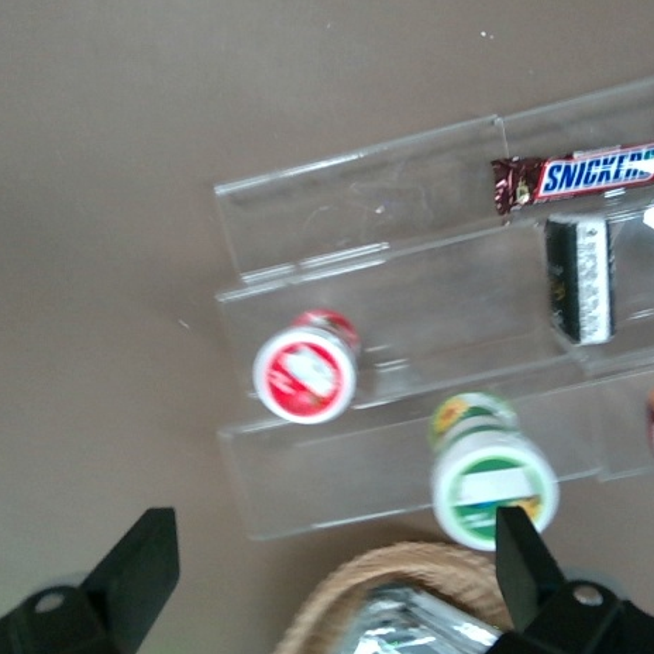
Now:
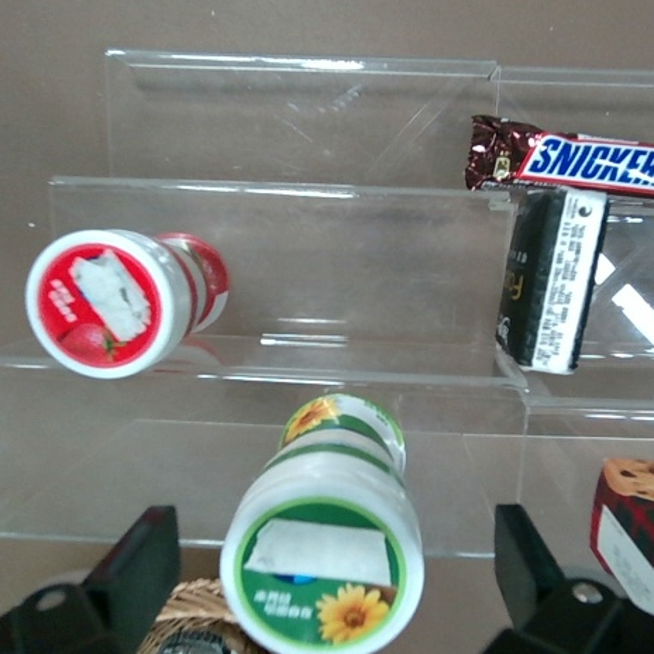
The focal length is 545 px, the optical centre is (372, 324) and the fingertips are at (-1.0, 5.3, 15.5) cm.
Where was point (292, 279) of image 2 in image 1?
[398, 321]
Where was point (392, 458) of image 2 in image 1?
[510, 426]
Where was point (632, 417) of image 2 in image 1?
out of view
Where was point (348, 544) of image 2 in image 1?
[506, 479]
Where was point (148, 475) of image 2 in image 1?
[351, 476]
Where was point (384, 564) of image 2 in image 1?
[529, 484]
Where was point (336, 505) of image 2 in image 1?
[493, 459]
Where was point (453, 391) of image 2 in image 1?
[533, 372]
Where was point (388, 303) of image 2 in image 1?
[469, 319]
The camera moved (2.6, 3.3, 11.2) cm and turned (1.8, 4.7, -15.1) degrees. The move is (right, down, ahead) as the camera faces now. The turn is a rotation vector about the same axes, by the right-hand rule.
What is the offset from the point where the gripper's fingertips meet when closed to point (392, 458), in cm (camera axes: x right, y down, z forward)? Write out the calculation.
Same point in image 1: (510, 426)
Lens distortion: small
Corrected for the turn = (510, 426) rotated by (-1.8, -4.7, 15.1) degrees = (432, 468)
Disparity in x = 432 - 392 = 40 px
Pixels from centre = 432 - 372 = 60 px
Depth = (focal length * move right - pixels from centre * move ahead) / disparity = (545 * 2.6 - 60 * 11.2) / 40 = (1417 - 672) / 40 = 745 / 40 = 18.6 cm
Right of the camera = (x - centre x) * depth / focal length = (392 - 372) * 18.6 / 545 = 0.7 cm
Down from the camera = (y - centre y) * depth / focal length = (458 - 324) * 18.6 / 545 = 4.6 cm
From the fingertips = (right, down, depth) - fingertips = (0.7, 4.6, 18.6) - (-1.0, 5.3, 15.5) = (1.7, -0.7, 3.1) cm
Between the fingers? no
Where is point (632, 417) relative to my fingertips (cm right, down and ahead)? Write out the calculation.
Same point in image 1: out of view, so can't triangulate
Estimated depth ≈ 22.7 cm
Right of the camera = (x - centre x) * depth / focal length = (632 - 372) * 22.7 / 545 = 10.8 cm
Down from the camera = (y - centre y) * depth / focal length = (417 - 324) * 22.7 / 545 = 3.9 cm
From the fingertips = (right, down, depth) - fingertips = (10.8, 3.9, 22.7) - (-1.0, 5.3, 15.5) = (11.8, -1.4, 7.2) cm
Between the fingers? no
